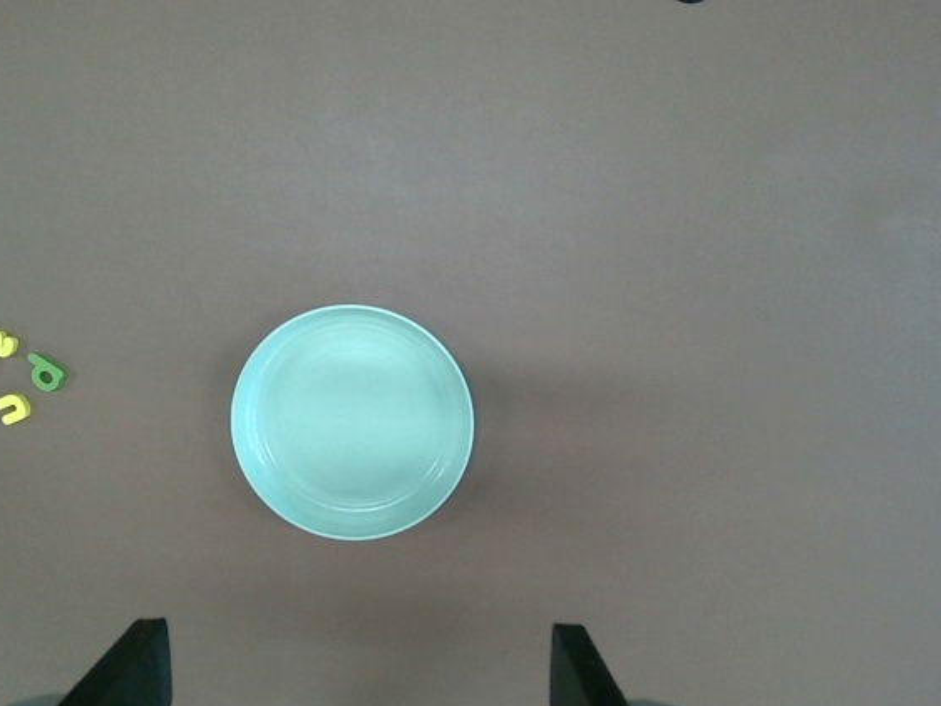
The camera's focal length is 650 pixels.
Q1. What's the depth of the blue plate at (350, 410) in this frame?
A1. 550 mm

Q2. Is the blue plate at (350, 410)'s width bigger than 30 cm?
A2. nope

